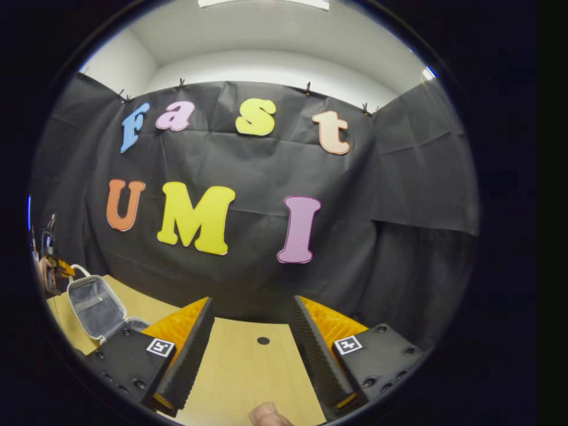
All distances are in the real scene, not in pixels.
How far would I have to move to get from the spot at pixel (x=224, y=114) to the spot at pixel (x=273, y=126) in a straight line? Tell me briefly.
I'd say 257 mm.

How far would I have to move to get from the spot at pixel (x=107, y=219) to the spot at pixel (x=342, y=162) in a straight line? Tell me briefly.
I'd say 1318 mm.

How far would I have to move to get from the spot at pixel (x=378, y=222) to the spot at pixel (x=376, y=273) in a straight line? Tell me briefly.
I'd say 305 mm.

